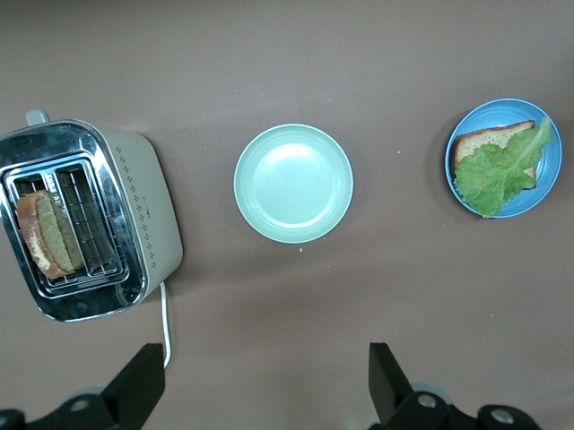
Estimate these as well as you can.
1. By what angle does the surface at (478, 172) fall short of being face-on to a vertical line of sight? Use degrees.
20 degrees
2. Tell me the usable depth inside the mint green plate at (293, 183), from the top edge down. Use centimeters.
1.5 cm
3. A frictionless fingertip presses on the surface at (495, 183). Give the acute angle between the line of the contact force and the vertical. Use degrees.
12 degrees
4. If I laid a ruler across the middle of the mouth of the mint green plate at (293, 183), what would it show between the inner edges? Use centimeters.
18.3 cm
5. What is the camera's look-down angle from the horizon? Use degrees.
82 degrees
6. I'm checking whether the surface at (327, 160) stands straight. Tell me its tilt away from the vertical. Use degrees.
75 degrees
